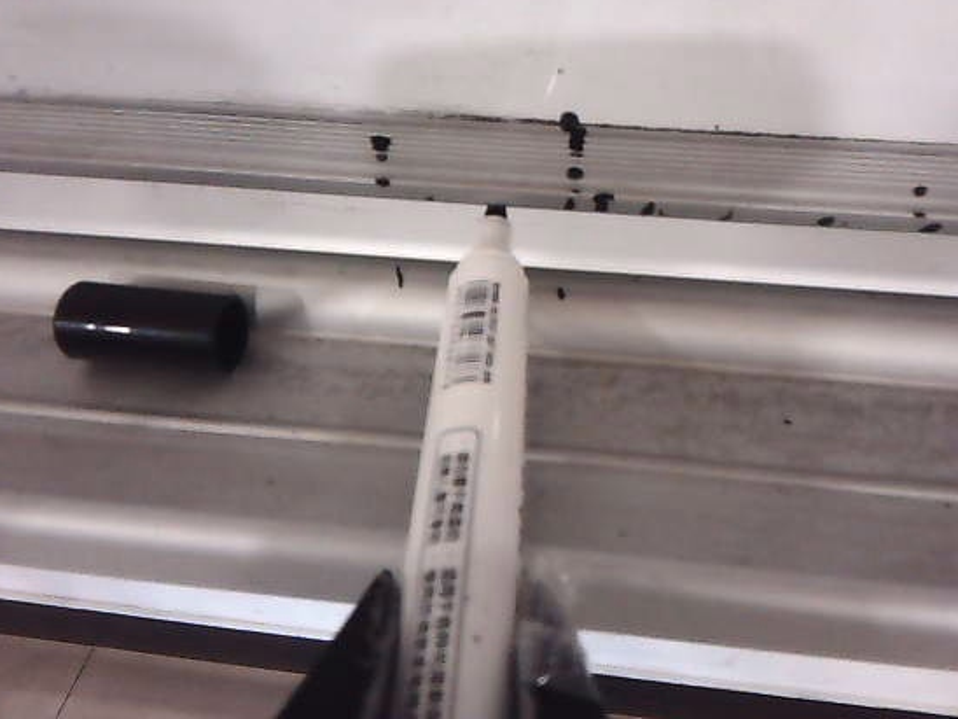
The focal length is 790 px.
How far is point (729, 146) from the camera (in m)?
0.145
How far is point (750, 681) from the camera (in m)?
0.114
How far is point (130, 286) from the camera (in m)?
0.153
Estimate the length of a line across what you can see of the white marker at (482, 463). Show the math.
Physical span ~ 1.4 cm
Edges: (420, 460), (521, 466)
Span in the image = sqrt((521 - 420)**2 + (466 - 460)**2) = 101 px
